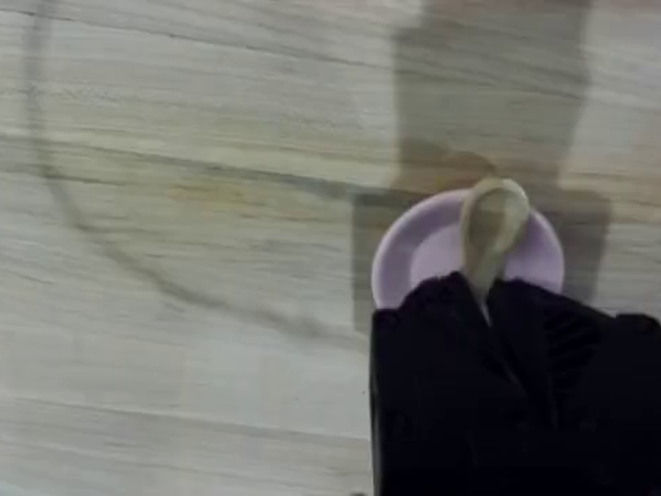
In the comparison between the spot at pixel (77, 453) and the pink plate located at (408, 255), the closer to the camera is the pink plate located at (408, 255).
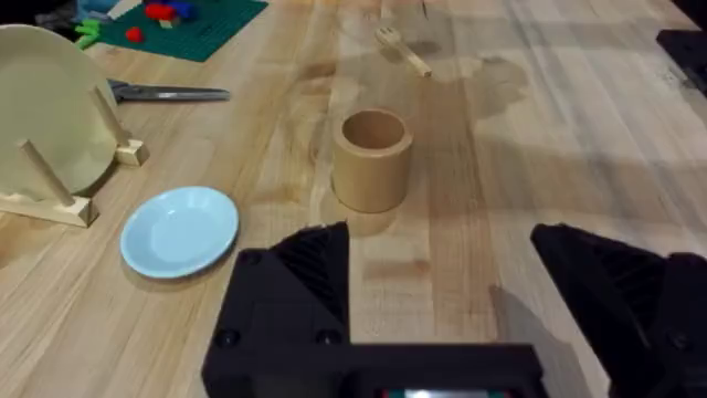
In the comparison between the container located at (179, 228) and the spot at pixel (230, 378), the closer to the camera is the spot at pixel (230, 378).
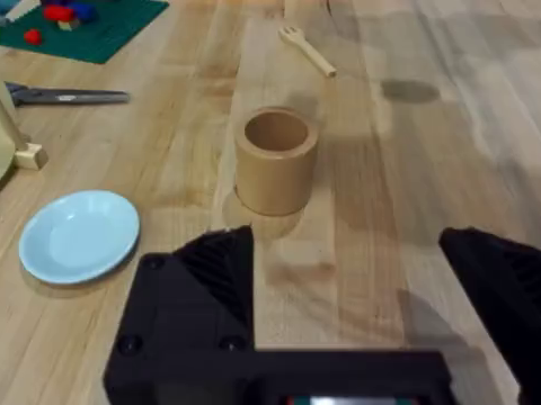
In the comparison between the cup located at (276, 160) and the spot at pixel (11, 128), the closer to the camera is the cup located at (276, 160).
